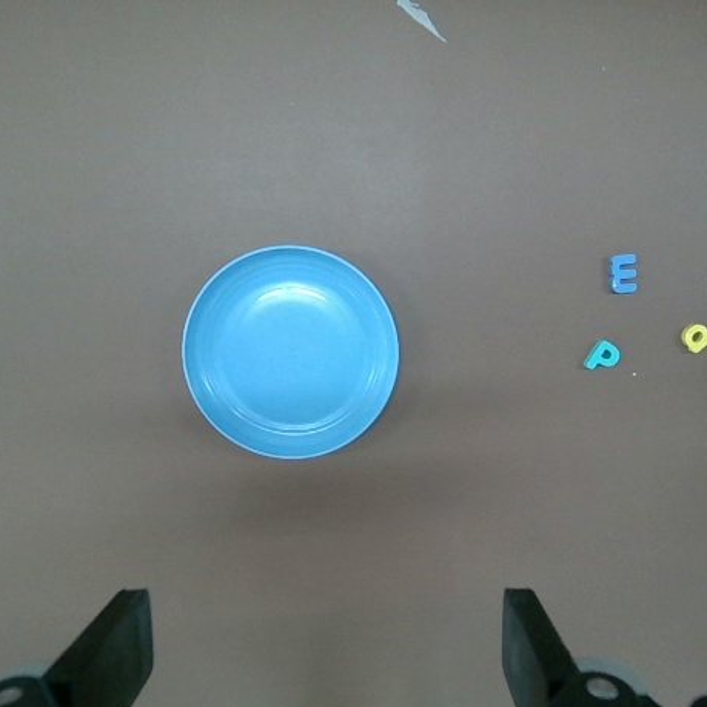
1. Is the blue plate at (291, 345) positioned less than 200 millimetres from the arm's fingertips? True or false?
false
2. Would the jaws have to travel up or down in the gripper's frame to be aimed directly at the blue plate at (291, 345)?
up
